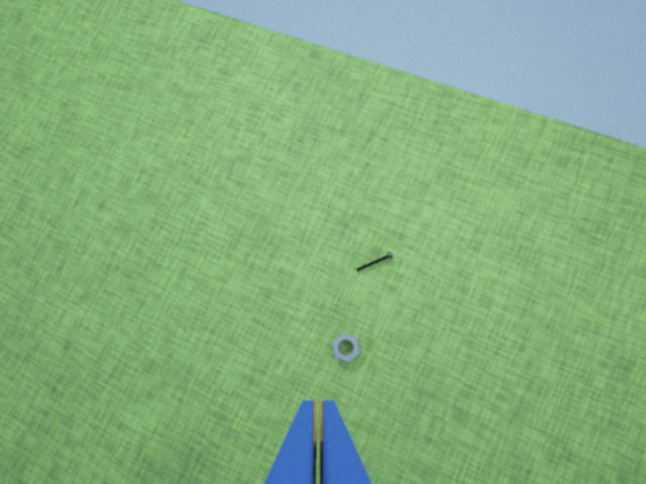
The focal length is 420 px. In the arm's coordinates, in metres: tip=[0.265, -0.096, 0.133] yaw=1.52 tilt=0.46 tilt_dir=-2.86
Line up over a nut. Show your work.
Nut: pixel (340, 353)
Spot straight below the gripper: (354, 369)
Offset right in the image: about -0.009 m
Offset up in the image: about 0.013 m
Image right, in the arm's axes = (cos(yaw), sin(yaw)) = (cos(1.52), sin(1.52)) = (0.051, 0.999)
Image up, in the arm's axes = (-sin(yaw), cos(yaw)) = (-0.999, 0.051)
Move = offset right * image right + offset up * image up = -0.009 * (0.051, 0.999) + 0.013 * (-0.999, 0.051) = (-0.013, -0.008) m
Goal = tip + move = (0.265, -0.096) + (-0.013, -0.008) = (0.252, -0.104) m
Length of the move = sqrt((-0.013)^2 + (-0.008)^2) = 0.015 m
Lined up to begin with (within 0.02 m)? 0.015 < 0.02, so yes
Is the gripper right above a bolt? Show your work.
Bolt: pixel (375, 261)
Spot straight below the gripper: (354, 369)
Offset right in the image: about 0.020 m
Offset up in the image: about 0.085 m
Image right, in the arm's axes = (cos(yaw), sin(yaw)) = (cos(1.52), sin(1.52)) = (0.051, 0.999)
Image up, in the arm's axes = (-sin(yaw), cos(yaw)) = (-0.999, 0.051)
Move = offset right * image right + offset up * image up = 0.020 * (0.051, 0.999) + 0.085 * (-0.999, 0.051) = (-0.084, 0.024) m
Goal = tip + move = (0.265, -0.096) + (-0.084, 0.024) = (0.181, -0.072) m
Length of the move = sqrt((-0.084)^2 + 0.024^2) = 0.087 m
Lined up (within 0.02 m)? 0.087 >= 0.02, so no
